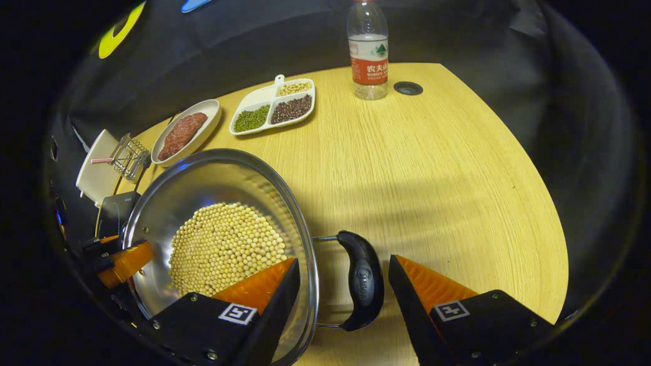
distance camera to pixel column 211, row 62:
34.5cm.
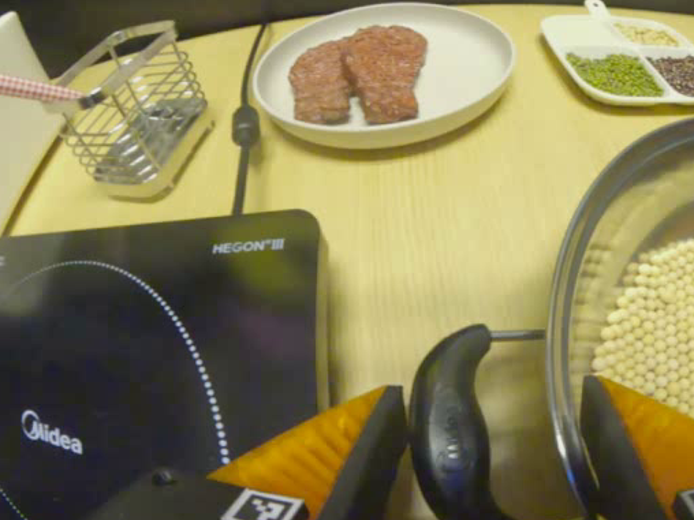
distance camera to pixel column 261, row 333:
18.2cm.
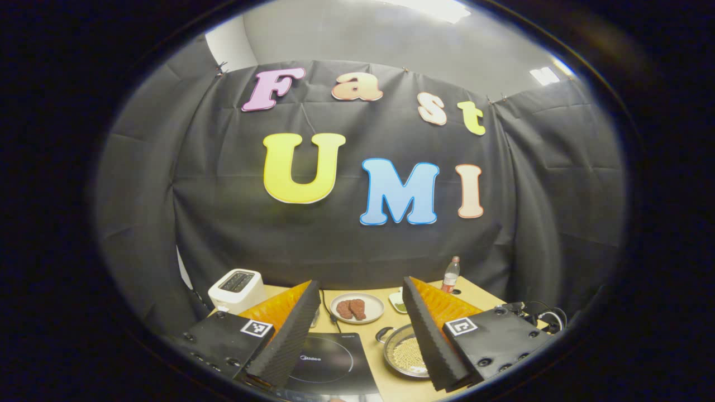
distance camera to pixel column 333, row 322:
52.7cm.
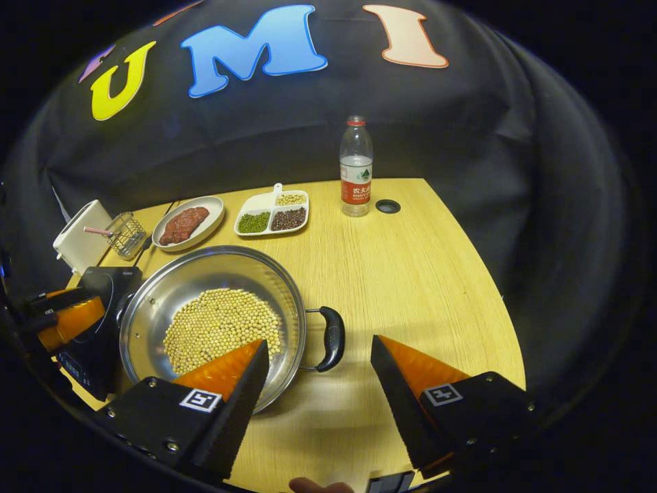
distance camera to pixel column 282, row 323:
26.1cm.
